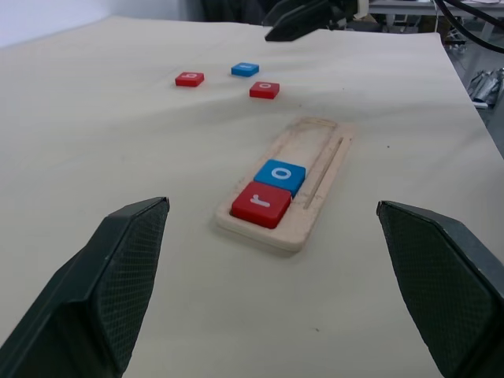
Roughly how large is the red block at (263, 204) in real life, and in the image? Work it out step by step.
True span: about 2.9 cm
Edge pixels: (238, 196), (284, 211)
Apparent span = sqrt((284 - 238)^2 + (211 - 196)^2) = 48 px
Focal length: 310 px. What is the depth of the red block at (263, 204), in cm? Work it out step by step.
Distance from the camera = focal length * true span / apparent span = 310 * 2.9 / 48 = 18.7 cm
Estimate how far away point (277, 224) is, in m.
0.172
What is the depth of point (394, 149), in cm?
25.7
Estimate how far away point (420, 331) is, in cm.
7.7
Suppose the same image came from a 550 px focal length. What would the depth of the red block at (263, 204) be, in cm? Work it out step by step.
Distance from the camera = focal length * true span / apparent span = 550 * 2.9 / 48 = 33.2 cm
